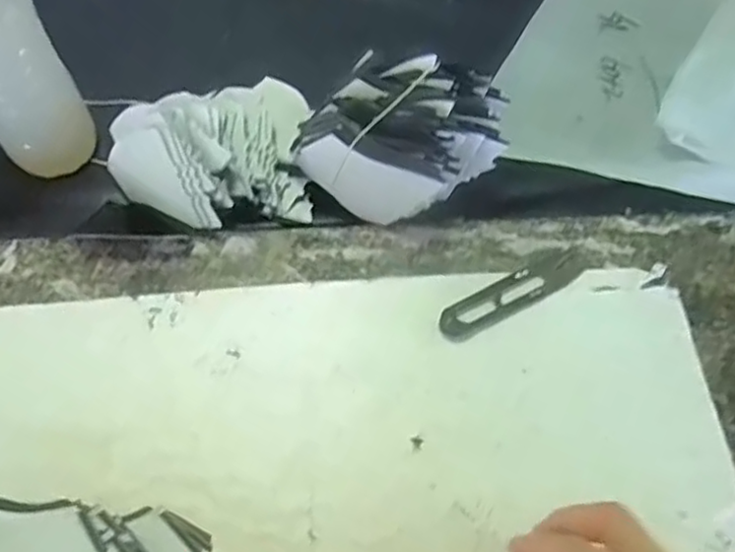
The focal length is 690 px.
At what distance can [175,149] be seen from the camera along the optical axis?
44.6 cm

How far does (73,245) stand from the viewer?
1.470ft

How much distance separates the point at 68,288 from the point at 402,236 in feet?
0.703

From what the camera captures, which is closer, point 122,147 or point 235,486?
point 235,486

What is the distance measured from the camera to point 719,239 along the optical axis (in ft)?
1.503

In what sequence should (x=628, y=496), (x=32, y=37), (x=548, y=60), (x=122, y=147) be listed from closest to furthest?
(x=628, y=496) → (x=32, y=37) → (x=122, y=147) → (x=548, y=60)

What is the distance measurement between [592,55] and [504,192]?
0.594ft

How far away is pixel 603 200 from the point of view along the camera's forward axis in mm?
476

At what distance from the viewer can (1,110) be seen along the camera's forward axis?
458mm

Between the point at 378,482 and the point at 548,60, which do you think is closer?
the point at 378,482

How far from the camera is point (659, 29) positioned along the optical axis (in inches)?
22.95

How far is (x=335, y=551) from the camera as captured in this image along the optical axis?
0.357 metres

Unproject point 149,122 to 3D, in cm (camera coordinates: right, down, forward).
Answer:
(-14.3, -10.0, 45.3)

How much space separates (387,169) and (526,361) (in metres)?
0.142

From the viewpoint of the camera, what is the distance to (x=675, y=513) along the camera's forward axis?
14.39 inches

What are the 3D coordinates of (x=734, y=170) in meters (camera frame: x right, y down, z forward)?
(0.247, -0.071, 0.466)

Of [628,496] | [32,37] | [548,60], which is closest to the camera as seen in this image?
[628,496]

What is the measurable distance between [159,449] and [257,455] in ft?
0.176

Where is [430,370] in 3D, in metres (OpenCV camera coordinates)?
(0.037, 0.055, 0.407)

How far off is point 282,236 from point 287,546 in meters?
0.192

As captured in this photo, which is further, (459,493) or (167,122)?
(167,122)

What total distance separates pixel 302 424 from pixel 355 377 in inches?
1.61

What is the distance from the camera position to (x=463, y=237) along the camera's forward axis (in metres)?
0.456
